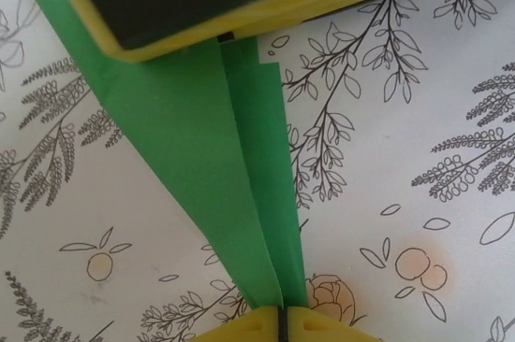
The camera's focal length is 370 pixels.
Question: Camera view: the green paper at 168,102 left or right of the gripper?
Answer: Left.

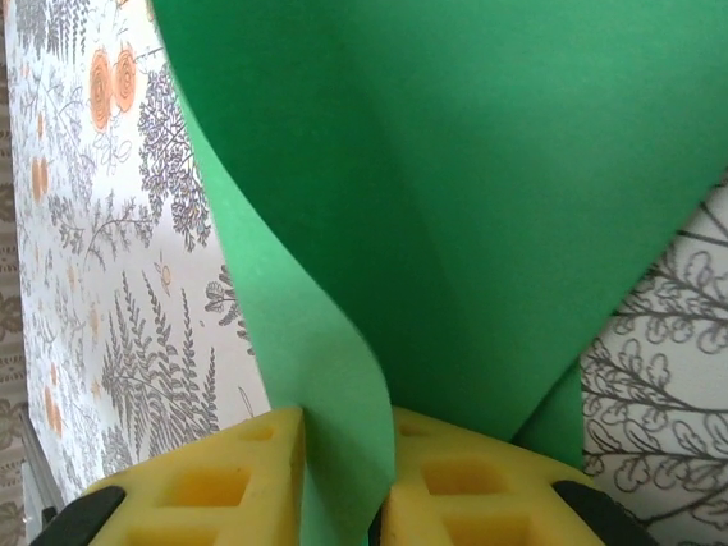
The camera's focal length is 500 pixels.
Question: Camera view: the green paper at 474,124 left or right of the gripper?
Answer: Right.

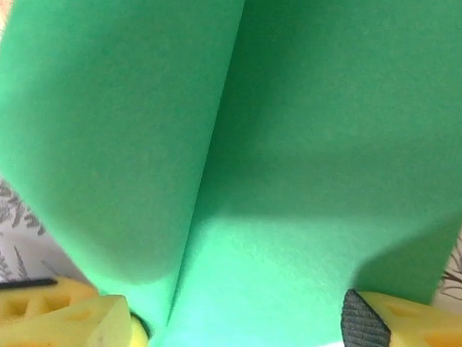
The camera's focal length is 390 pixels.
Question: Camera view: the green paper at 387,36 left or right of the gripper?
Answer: Right.

